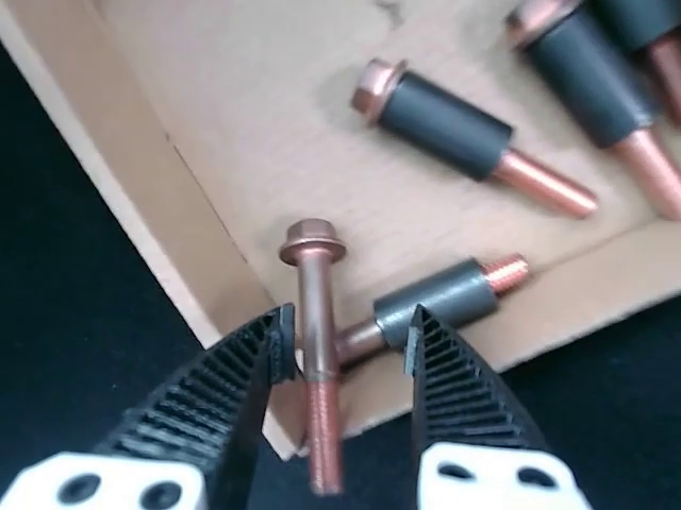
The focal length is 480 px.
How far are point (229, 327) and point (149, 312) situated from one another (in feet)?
0.135

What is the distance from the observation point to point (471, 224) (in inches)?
6.02

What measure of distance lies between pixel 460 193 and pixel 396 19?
5.5 cm

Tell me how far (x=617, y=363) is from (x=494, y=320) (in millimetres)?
41

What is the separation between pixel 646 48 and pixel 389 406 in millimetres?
119

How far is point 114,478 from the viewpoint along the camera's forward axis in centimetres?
7.4

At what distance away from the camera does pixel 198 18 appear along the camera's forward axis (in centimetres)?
14.7

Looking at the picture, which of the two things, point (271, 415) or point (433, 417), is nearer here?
point (433, 417)

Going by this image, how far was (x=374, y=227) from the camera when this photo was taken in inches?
6.17

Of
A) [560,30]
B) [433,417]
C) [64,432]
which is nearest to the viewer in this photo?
[433,417]

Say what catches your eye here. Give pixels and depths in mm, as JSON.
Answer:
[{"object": "bare copper bolt", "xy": [317, 351], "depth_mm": 135}]

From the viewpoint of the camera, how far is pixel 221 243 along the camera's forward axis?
0.155 metres

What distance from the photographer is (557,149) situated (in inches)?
5.70

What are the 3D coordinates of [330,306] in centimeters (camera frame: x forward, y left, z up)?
(14.3, 0.0, -1.8)

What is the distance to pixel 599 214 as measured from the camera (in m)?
0.148

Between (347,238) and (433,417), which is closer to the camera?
(433,417)

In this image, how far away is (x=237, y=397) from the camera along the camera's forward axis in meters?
0.100

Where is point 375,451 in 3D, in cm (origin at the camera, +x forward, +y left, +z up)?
(16.6, -1.5, -7.0)
